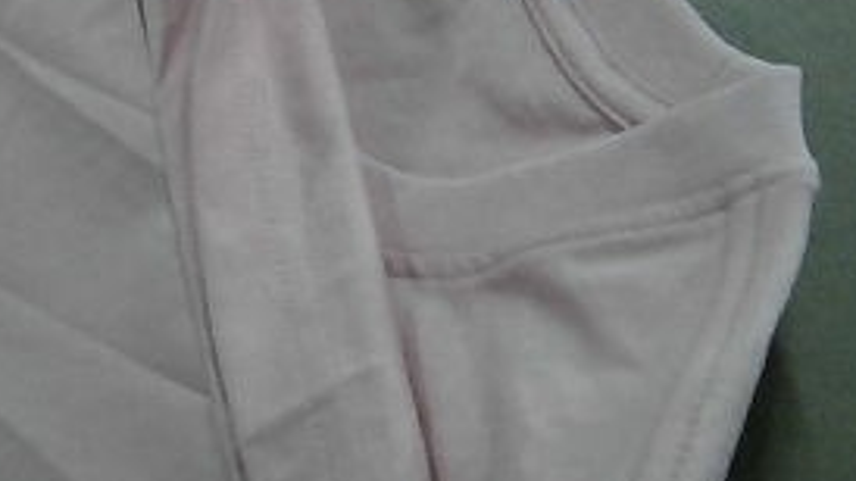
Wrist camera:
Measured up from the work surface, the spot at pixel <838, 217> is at 0.0 inches.
